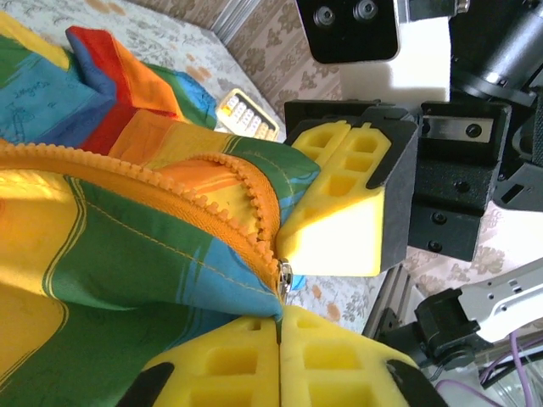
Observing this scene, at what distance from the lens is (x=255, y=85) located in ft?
2.822

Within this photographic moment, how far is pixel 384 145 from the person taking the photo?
0.397 ft

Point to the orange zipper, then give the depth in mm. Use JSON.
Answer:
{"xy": [268, 200], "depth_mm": 102}

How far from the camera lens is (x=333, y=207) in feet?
0.348

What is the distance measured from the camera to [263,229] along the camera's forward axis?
0.098m

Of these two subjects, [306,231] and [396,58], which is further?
[396,58]

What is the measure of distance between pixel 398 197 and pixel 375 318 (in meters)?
0.494

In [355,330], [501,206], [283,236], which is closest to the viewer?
[283,236]

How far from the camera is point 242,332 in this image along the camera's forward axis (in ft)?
0.250

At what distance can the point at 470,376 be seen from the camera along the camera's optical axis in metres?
0.682

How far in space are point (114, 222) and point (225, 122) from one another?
50.8cm

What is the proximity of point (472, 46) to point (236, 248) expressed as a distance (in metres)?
0.177

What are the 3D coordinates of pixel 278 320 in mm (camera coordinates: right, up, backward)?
(1, -29, -81)

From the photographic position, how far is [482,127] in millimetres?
134

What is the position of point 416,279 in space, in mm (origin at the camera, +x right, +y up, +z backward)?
(335, -178, -778)

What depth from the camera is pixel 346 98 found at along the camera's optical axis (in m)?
0.174

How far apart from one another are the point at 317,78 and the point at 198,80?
0.304 meters

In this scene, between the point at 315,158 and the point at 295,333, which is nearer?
the point at 295,333
